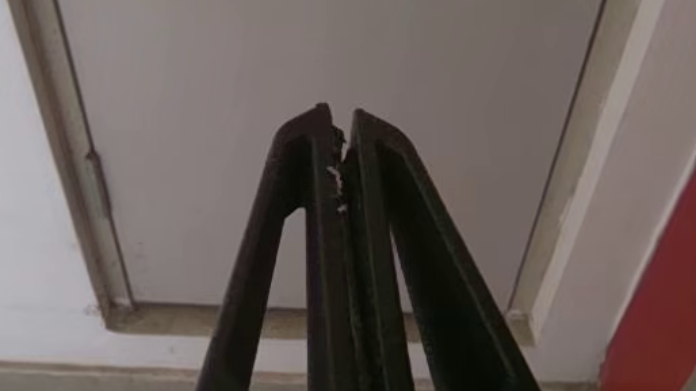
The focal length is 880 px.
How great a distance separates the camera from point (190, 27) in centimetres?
81.8

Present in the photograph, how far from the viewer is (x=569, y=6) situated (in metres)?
0.813

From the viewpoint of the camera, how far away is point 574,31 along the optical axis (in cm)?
83.6

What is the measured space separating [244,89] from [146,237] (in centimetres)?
27.9

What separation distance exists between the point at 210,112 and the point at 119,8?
0.502ft

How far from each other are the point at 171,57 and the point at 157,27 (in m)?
0.037

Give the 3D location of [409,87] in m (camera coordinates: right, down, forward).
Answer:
(0.059, -0.109, 0.883)

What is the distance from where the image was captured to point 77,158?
94.7 centimetres

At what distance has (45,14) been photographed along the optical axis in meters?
0.796

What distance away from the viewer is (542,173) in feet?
3.226

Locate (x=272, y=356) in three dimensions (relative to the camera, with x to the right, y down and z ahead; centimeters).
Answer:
(-10.5, 21.8, 120.7)

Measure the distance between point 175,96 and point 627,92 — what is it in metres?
0.437

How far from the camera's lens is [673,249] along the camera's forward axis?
0.956m

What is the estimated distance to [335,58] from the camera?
0.853 metres

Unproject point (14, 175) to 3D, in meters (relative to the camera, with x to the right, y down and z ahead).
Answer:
(-0.365, -0.023, 0.931)

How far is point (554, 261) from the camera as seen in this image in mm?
1072
